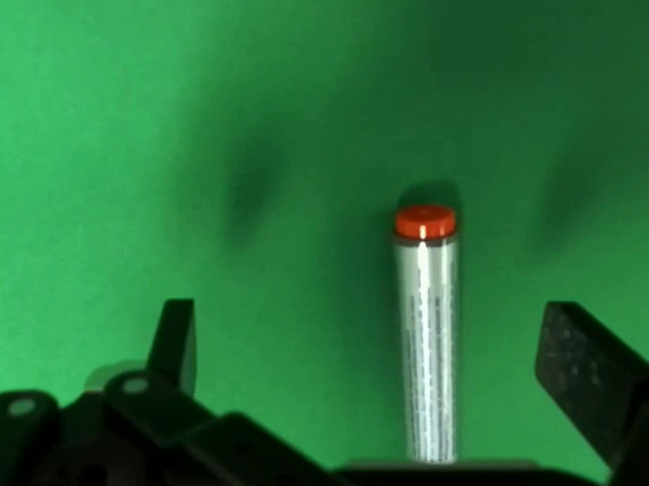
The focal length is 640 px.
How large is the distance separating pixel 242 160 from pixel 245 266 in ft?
0.114

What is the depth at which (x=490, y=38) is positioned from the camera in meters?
0.186

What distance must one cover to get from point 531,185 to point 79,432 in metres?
0.150

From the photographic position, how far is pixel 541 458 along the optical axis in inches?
9.38

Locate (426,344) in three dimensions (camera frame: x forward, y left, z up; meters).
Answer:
(0.201, -0.031, -0.031)

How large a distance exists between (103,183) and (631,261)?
0.166 metres

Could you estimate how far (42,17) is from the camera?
0.173m

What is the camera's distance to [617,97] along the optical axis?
0.640ft

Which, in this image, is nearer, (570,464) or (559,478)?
(559,478)

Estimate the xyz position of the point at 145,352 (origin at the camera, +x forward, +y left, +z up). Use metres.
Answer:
(0.211, 0.061, -0.037)

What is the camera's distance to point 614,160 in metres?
0.202

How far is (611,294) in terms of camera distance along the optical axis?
0.713 ft

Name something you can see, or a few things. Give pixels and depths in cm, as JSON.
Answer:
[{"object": "marker", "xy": [431, 342], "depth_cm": 20.1}]

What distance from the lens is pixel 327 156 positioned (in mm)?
193

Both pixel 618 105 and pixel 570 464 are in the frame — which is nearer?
pixel 618 105

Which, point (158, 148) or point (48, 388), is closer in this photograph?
point (158, 148)

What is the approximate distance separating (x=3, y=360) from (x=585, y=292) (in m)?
0.194

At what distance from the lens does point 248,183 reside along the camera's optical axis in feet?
0.637
